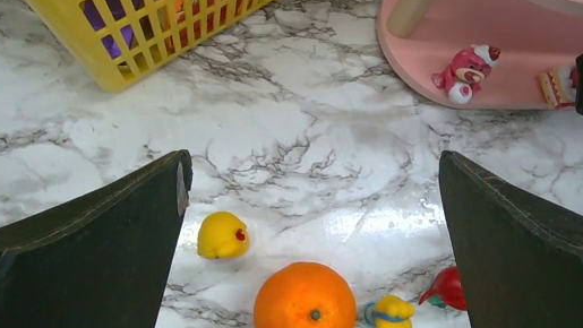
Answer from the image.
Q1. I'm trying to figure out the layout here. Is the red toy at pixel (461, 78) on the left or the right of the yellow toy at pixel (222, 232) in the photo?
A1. Right.

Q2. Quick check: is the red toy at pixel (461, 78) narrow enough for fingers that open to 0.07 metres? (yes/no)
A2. Yes.

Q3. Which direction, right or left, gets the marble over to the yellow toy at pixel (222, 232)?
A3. Left.

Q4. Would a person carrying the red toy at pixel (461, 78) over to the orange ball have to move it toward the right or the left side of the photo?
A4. Left.

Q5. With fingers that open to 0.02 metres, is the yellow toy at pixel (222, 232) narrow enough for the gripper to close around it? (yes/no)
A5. No.

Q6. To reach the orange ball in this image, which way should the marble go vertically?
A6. Down.

